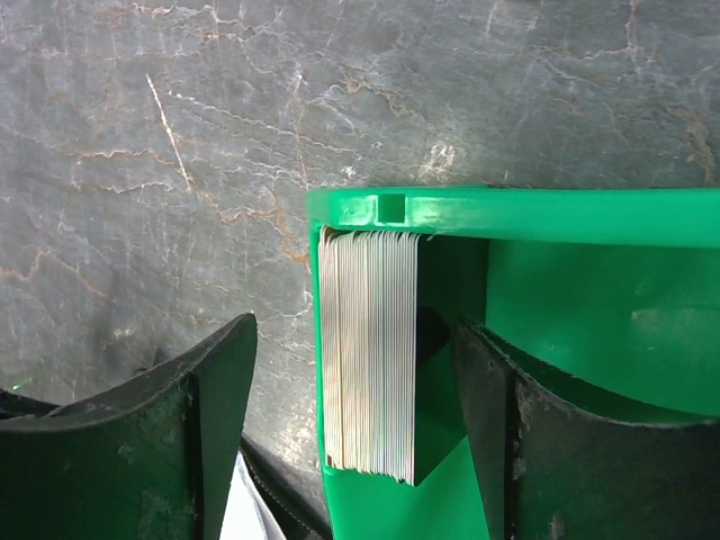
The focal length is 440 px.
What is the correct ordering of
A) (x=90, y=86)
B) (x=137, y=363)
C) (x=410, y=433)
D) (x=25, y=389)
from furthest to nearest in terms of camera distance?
1. (x=25, y=389)
2. (x=137, y=363)
3. (x=90, y=86)
4. (x=410, y=433)

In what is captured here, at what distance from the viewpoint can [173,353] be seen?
0.911 ft

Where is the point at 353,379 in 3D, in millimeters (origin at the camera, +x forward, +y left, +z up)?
(142, 1, -35)

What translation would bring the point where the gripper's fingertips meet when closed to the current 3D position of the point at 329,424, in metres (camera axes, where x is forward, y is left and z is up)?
(0.006, 0.008, -0.036)

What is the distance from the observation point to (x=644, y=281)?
0.486ft

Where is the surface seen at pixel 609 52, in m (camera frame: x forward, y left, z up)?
(0.144, -0.083, 0.072)

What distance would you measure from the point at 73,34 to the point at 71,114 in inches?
1.86

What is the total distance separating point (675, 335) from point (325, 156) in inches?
5.99

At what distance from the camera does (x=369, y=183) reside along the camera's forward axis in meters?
0.193

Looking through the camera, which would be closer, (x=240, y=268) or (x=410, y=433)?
(x=410, y=433)

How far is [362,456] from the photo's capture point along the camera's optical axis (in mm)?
149

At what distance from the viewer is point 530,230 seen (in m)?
0.094

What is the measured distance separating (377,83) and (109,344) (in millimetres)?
258

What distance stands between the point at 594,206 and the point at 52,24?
1.093ft

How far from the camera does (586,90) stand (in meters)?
0.149

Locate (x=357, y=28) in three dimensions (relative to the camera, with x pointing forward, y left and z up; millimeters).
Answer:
(182, 0, 101)

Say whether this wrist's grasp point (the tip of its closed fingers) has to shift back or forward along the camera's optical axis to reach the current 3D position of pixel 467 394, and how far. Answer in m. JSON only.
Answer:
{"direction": "back", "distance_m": 0.024}

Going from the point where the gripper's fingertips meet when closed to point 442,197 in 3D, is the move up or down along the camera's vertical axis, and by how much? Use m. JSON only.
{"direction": "up", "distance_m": 0.034}

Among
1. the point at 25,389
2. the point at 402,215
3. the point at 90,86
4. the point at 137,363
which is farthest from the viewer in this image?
the point at 25,389

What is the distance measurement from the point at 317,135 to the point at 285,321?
95 mm

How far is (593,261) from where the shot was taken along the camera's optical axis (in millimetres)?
154

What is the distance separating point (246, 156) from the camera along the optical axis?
0.727 ft

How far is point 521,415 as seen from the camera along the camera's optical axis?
87 millimetres

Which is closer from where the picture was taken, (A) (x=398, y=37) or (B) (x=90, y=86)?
(A) (x=398, y=37)

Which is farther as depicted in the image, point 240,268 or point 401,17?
point 240,268

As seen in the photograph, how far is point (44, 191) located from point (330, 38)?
0.250 m

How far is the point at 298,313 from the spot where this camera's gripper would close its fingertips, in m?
0.081
